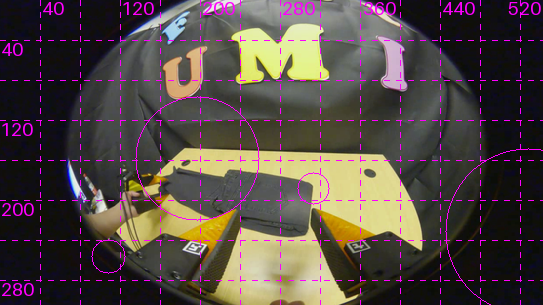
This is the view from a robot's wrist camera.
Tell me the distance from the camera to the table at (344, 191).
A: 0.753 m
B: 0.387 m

B

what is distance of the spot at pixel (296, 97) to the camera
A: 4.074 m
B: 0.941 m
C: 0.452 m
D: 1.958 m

C

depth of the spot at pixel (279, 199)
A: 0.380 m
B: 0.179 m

A

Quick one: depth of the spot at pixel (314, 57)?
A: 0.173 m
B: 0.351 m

B

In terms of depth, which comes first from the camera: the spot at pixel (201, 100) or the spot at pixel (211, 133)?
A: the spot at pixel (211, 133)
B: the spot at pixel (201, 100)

B

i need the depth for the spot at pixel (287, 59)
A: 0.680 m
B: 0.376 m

B

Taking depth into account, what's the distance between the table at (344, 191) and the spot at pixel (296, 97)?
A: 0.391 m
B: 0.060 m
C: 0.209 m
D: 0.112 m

A

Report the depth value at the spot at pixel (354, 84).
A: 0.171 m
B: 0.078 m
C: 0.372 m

C

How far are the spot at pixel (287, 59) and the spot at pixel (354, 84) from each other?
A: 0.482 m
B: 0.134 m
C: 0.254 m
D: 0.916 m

C

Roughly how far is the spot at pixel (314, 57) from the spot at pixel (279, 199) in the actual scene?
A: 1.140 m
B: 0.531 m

B

